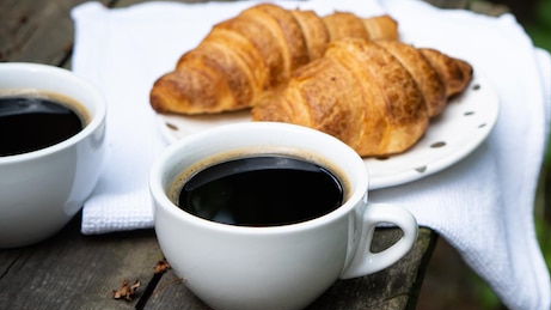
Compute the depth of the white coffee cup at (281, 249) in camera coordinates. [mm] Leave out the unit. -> 629
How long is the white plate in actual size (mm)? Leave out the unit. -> 176
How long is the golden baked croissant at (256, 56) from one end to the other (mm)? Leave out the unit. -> 141
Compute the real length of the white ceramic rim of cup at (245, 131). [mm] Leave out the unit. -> 101
